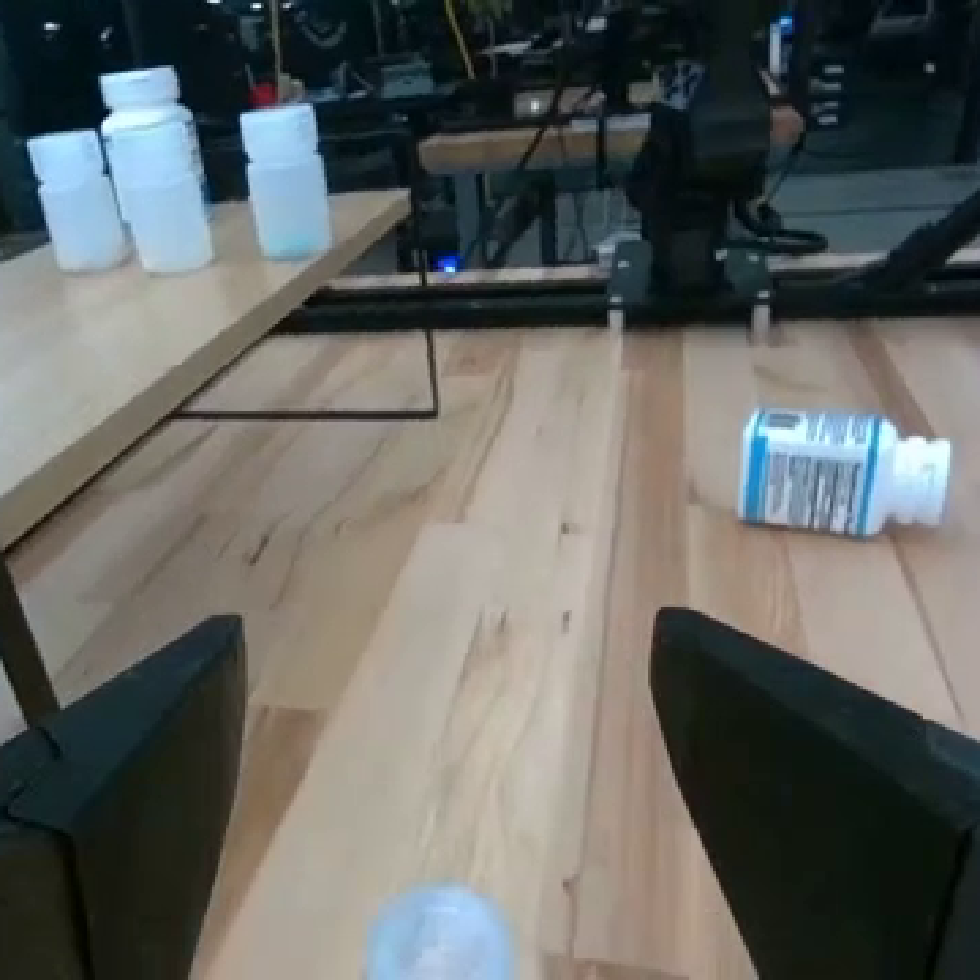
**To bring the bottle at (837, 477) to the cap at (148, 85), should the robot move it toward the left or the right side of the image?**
left

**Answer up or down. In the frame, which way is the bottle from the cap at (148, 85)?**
down

